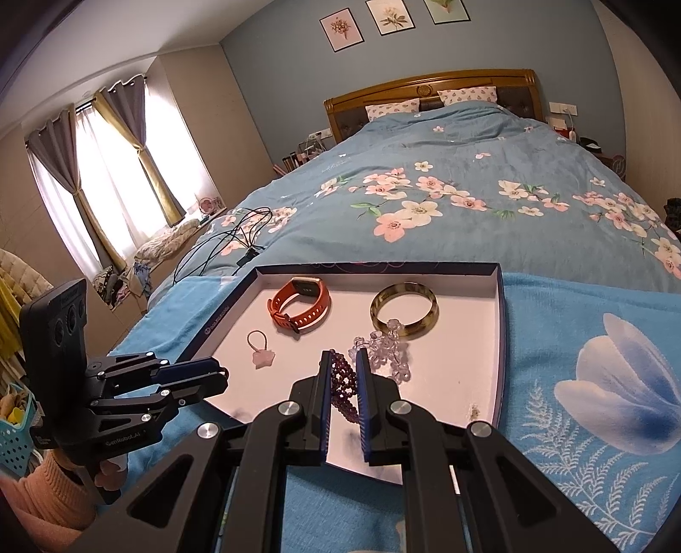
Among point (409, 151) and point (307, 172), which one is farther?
point (307, 172)

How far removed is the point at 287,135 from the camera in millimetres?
2340

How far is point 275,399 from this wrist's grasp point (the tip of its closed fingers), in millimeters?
111

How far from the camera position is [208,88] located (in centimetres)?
175.5

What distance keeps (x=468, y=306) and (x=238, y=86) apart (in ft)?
10.500

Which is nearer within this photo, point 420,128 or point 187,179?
point 420,128

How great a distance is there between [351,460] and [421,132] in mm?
1529

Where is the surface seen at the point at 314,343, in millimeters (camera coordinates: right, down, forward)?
(-26, 46, 243)

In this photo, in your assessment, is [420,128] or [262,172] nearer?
[420,128]

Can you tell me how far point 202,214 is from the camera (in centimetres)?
227.5

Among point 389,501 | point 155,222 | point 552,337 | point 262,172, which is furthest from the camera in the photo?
point 262,172

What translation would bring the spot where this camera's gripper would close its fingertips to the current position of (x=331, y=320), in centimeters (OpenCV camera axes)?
(-1.2, -1.1, 12.9)

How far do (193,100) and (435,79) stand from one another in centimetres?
215.8

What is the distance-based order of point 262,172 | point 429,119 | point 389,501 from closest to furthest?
point 389,501, point 429,119, point 262,172

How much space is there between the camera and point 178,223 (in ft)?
6.936

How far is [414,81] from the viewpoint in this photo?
57.33 inches

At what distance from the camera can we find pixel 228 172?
2.229 metres

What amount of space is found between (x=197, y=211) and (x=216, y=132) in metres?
0.838

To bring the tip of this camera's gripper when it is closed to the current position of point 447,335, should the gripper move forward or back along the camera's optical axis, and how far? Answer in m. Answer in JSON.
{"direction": "forward", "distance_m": 0.071}

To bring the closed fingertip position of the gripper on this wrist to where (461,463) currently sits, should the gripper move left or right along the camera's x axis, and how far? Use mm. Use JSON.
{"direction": "right", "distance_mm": 33}

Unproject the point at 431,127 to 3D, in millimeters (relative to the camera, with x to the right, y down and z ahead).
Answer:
(553, -1031, 1302)

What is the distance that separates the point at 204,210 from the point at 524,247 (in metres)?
2.681

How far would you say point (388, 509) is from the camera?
11.7 centimetres

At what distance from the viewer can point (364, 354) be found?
115 millimetres

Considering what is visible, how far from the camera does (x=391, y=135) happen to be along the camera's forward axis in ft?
4.503

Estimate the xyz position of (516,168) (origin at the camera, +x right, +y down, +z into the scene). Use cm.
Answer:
(56.8, -41.3, 64.0)

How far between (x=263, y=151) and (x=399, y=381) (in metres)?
3.044
